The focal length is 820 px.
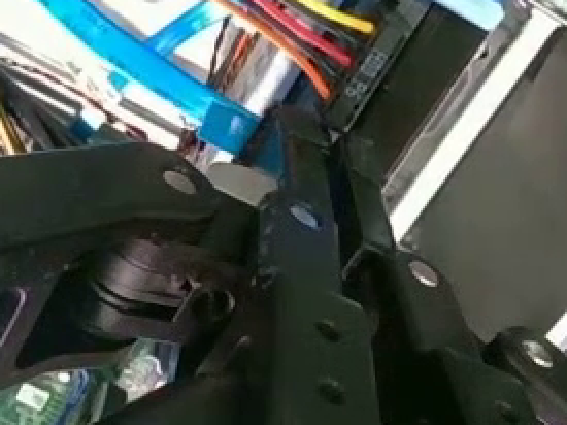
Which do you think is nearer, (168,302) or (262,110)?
(168,302)

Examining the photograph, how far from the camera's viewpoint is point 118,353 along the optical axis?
10.8 cm

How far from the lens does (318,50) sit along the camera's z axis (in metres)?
0.158

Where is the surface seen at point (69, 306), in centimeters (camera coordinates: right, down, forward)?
(-2.8, 1.2, 10.6)

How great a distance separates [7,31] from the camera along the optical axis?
313 mm

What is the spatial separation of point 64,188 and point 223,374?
30 millimetres

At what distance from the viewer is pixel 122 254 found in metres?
0.105

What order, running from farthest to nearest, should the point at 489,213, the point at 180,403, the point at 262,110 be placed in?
the point at 489,213 > the point at 262,110 > the point at 180,403

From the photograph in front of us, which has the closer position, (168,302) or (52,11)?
(168,302)

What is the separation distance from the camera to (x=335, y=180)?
0.149 meters

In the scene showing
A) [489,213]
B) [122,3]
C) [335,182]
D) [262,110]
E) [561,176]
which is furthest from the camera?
[122,3]

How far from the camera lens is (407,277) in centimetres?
12.4

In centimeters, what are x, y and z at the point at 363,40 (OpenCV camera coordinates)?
(1.5, -3.3, 15.5)

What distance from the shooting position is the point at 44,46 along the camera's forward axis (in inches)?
12.58

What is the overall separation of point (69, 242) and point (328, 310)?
0.031 meters

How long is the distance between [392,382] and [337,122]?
0.065 metres

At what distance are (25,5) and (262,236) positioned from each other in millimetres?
239

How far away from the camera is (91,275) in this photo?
0.350 ft

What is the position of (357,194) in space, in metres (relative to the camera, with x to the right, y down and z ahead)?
(0.013, -0.003, 0.142)

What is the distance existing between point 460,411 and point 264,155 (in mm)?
69

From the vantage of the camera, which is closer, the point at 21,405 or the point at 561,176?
the point at 561,176

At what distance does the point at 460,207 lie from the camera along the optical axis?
306 millimetres

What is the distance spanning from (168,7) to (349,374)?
9.83 inches
